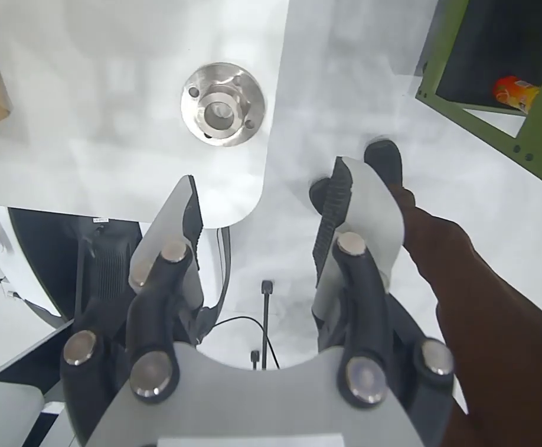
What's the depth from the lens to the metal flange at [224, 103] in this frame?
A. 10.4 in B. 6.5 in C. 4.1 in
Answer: B.
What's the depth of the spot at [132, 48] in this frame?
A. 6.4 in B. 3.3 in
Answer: A.
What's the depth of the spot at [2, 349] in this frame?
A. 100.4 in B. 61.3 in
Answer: B.
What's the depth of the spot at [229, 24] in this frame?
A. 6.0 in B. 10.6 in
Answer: A.
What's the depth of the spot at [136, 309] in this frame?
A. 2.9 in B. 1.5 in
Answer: A.
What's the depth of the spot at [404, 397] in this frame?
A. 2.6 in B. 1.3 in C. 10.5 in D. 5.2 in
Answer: A.
